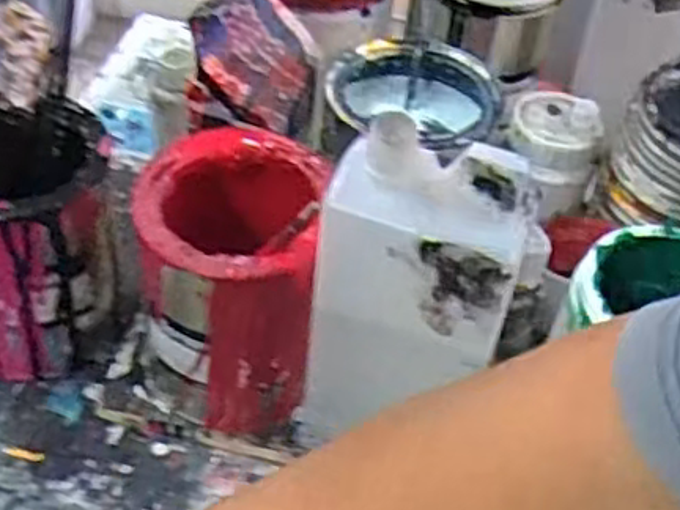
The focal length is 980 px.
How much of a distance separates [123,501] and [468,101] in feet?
1.060

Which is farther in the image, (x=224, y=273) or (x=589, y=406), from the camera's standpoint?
(x=224, y=273)

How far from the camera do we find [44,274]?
0.554 m

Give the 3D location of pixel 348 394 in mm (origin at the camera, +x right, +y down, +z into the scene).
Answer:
(5, 76, 534)

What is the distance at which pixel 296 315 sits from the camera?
50.7 cm

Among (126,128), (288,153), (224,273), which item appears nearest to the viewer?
(224,273)

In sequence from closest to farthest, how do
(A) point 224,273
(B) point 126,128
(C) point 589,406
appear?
(C) point 589,406, (A) point 224,273, (B) point 126,128

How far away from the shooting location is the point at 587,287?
1.634 feet

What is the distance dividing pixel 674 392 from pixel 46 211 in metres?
0.369

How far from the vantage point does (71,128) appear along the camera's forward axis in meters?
0.570

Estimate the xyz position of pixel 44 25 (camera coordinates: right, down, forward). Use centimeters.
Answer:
(-16.6, -12.9, 55.4)

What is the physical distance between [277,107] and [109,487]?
0.248 meters

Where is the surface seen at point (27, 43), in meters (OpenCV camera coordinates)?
(-0.177, -0.120, 0.557)

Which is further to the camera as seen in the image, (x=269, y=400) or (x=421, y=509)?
(x=269, y=400)

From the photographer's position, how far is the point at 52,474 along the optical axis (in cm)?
57.1

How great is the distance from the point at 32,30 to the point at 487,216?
0.287 metres

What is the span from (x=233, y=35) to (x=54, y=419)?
0.845ft

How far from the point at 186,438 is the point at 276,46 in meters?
0.248

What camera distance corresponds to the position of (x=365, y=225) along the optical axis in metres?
0.445

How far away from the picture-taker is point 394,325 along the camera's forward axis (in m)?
0.485

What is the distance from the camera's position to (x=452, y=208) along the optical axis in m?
0.448

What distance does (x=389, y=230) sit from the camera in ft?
1.454

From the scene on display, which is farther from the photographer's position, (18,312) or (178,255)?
(18,312)
